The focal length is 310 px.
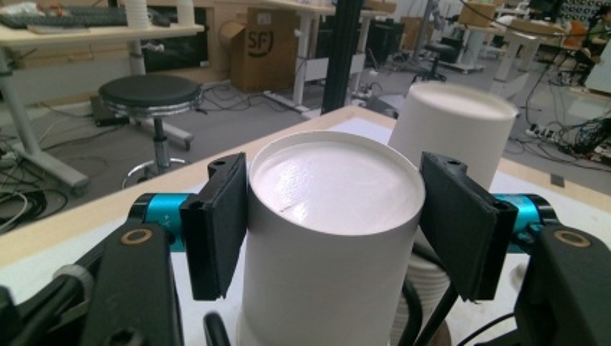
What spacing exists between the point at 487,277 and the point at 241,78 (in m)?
2.68

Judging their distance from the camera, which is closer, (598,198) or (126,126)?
(598,198)

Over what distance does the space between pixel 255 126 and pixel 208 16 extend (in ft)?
3.61

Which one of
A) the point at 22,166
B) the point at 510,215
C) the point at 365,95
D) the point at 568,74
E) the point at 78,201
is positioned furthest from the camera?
the point at 568,74

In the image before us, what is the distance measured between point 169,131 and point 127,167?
31.0cm

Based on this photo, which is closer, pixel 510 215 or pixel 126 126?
pixel 510 215

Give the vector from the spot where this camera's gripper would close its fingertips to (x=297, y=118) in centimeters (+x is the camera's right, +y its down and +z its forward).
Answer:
(-6.8, -39.3, 213.3)

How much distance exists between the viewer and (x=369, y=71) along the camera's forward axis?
3.60 m

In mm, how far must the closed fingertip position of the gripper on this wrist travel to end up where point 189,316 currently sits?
209

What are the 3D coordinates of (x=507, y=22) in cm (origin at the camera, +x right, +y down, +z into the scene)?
(138.6, -103.1, 212.3)

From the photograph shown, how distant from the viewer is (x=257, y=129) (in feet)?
6.61

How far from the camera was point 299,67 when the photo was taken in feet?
7.45

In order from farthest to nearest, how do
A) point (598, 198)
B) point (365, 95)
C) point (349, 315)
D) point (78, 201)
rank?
1. point (365, 95)
2. point (78, 201)
3. point (598, 198)
4. point (349, 315)

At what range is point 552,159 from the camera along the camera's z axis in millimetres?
2192

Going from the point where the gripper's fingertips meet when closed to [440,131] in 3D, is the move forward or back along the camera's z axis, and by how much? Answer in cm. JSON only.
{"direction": "forward", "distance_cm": 3.8}

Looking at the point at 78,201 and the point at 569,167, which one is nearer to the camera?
the point at 78,201

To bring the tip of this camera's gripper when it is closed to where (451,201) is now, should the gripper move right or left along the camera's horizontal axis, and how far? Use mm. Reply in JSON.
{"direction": "right", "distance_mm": 30}

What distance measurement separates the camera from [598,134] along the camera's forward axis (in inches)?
93.21

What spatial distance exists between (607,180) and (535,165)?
1.381 feet

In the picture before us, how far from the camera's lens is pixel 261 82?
261.8 cm

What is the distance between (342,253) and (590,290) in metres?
0.05

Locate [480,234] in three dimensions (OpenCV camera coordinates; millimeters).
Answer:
(40, 14, 70)

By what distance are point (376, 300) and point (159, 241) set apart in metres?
0.06

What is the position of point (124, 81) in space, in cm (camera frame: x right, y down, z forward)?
(-61.4, -31.0, 105.4)

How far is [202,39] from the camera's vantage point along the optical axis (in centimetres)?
256.1

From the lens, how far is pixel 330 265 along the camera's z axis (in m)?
0.08

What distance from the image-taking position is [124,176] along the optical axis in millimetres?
1440
